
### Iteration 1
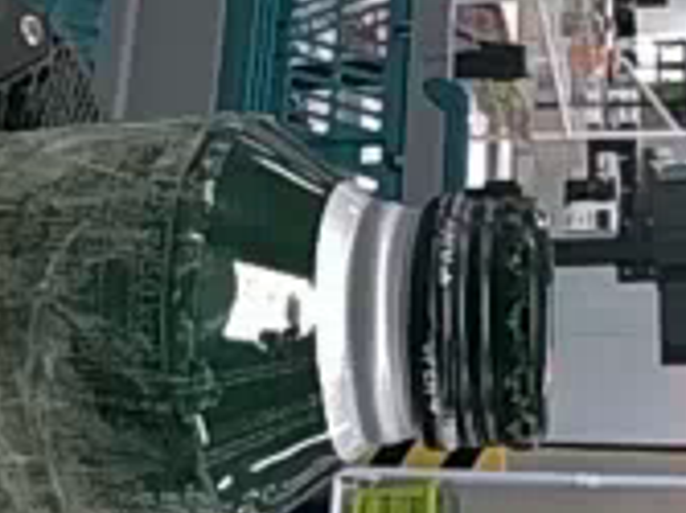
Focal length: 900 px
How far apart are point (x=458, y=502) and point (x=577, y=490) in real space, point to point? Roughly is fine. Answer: 0.3 m.

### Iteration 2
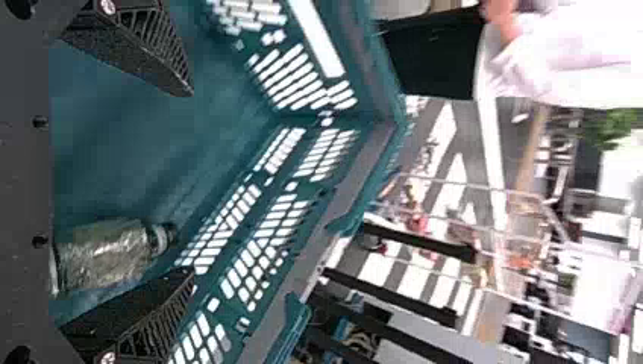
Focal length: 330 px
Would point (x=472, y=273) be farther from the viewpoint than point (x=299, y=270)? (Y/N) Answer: Y.
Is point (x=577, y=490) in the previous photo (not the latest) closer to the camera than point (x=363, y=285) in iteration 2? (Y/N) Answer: N.
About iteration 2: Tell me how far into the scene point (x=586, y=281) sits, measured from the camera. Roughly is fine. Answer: 1.5 m.
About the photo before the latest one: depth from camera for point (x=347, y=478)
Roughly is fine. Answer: 2.0 m.
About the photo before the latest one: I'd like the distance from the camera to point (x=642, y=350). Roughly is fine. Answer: 2.2 m.
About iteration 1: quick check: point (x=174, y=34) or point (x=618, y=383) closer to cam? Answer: Point (x=174, y=34).
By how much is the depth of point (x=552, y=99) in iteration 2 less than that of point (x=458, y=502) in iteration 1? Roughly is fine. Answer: 1.2 m.
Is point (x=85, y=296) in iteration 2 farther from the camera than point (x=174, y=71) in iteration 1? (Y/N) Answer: Y.
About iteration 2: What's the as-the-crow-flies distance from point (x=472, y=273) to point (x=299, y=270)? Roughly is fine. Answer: 2.0 m.
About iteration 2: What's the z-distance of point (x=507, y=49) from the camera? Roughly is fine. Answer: 1.1 m.
